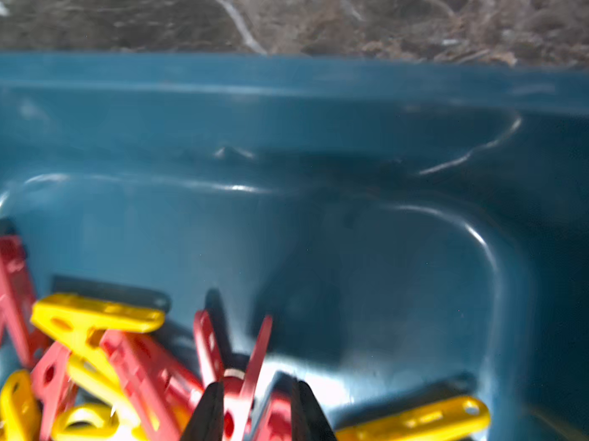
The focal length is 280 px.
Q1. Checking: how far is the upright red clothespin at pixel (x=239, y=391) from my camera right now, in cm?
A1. 10.6 cm.

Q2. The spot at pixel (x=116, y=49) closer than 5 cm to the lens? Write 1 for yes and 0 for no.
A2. 0

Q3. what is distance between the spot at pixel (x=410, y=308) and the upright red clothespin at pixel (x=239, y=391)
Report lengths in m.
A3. 0.072 m.

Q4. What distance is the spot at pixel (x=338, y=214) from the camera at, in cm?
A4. 11.0 cm.

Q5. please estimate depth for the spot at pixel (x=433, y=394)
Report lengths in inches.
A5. 4.5 in.

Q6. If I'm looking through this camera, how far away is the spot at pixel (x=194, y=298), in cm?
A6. 11.3 cm.

